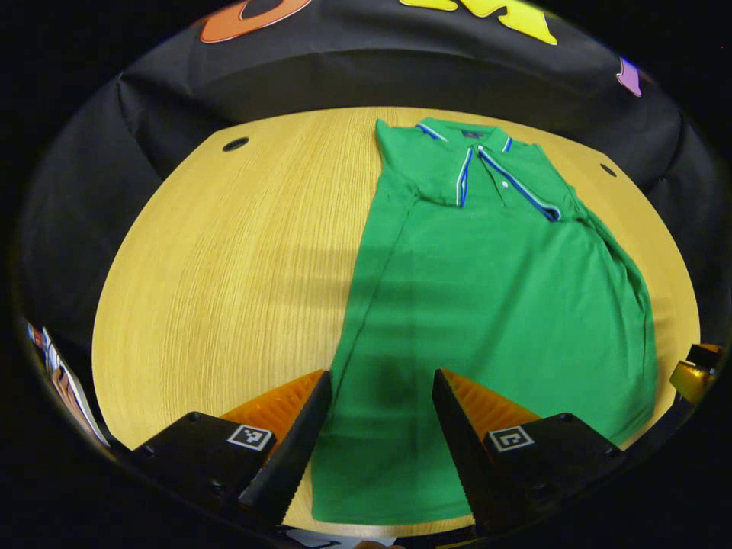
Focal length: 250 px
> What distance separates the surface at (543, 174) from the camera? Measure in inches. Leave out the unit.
10.1
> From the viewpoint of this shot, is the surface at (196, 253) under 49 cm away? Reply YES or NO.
YES
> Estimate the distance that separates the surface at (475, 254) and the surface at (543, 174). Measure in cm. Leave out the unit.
22.1
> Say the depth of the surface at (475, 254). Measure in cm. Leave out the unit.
20.5
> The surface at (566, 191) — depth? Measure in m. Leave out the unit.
0.239
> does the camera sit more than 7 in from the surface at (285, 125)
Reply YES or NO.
YES
